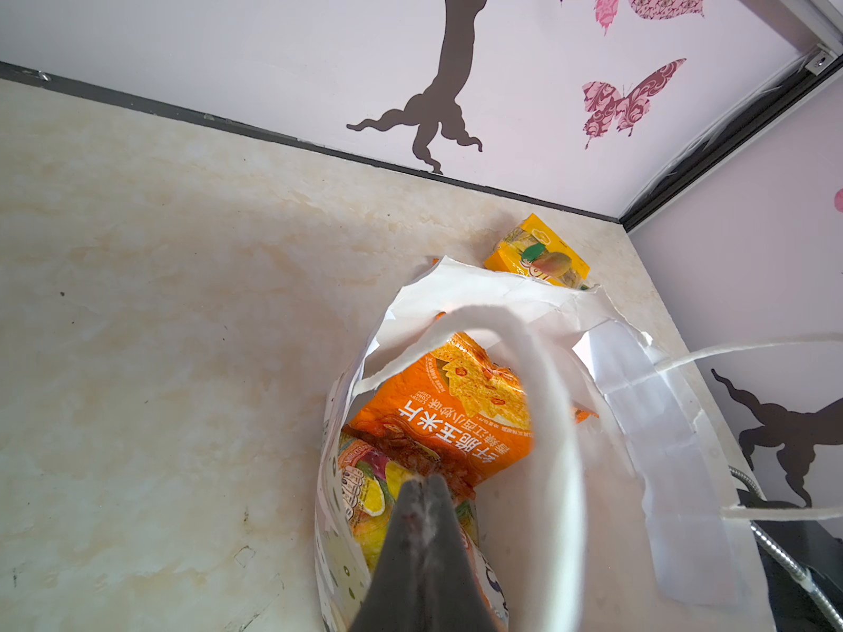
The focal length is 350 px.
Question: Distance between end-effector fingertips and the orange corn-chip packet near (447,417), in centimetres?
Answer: The orange corn-chip packet near (447,417) is located 17.8cm from the end effector's fingertips.

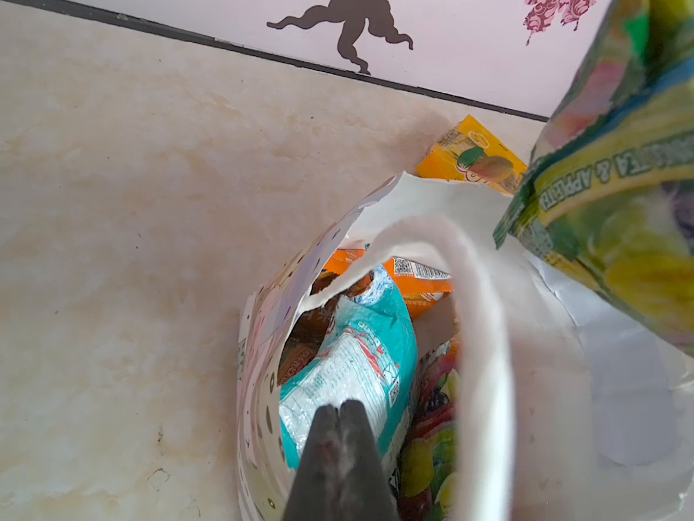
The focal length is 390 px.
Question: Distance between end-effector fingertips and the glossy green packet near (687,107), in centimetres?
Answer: The glossy green packet near (687,107) is located 9.5cm from the end effector's fingertips.

